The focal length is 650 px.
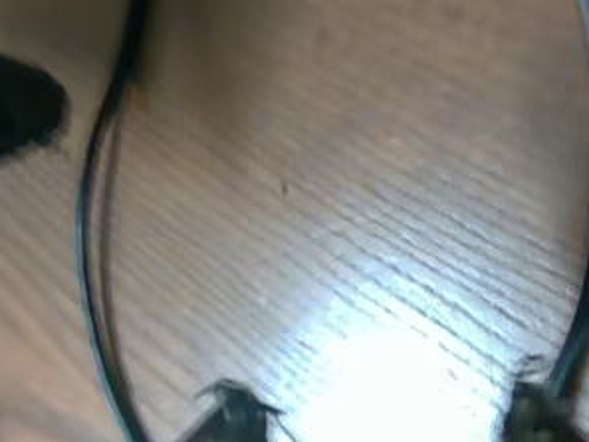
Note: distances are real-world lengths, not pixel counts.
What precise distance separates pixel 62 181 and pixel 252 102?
0.082 meters

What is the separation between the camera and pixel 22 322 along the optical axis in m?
0.246

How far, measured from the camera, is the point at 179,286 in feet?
0.683

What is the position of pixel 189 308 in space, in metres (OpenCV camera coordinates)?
(-0.032, 0.027, 0.207)

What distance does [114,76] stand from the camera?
219 millimetres

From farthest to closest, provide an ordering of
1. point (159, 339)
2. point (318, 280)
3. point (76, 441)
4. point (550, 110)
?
point (76, 441), point (159, 339), point (318, 280), point (550, 110)

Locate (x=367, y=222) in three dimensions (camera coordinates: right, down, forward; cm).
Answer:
(2.0, 0.0, 17.4)

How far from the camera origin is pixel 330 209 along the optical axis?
0.590 ft

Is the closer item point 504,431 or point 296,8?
point 504,431

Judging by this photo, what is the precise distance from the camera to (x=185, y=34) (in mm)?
204

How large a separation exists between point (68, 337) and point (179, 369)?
0.162 ft

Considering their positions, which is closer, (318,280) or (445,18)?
(445,18)

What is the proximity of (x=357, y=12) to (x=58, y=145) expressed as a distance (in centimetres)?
12.0

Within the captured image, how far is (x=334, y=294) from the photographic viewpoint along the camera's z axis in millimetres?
180

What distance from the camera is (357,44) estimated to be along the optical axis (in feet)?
0.571

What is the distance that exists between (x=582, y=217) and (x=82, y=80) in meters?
0.168

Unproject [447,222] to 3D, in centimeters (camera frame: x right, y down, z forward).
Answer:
(4.0, 0.0, 16.3)

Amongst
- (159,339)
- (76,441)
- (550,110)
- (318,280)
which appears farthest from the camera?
(76,441)

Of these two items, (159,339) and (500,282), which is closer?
(500,282)

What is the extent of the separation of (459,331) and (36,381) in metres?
0.160

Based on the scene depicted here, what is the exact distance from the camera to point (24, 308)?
24.5 cm

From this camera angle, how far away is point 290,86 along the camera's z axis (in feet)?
0.609

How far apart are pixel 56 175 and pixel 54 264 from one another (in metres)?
0.031
